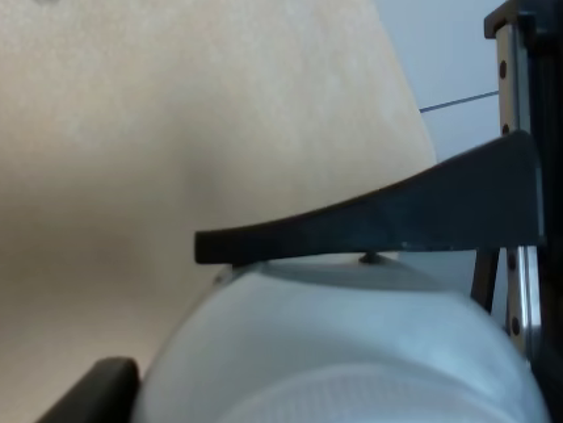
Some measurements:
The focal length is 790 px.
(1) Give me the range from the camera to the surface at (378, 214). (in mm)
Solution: 145 mm.
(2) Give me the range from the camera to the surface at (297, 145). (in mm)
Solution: 376 mm.
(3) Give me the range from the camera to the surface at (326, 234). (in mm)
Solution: 143 mm.
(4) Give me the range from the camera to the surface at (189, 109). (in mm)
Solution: 327 mm.
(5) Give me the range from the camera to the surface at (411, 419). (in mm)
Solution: 87 mm.
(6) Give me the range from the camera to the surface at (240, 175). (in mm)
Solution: 344 mm.
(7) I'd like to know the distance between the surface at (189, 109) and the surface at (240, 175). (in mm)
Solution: 37 mm.
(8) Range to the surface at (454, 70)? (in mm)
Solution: 481 mm.
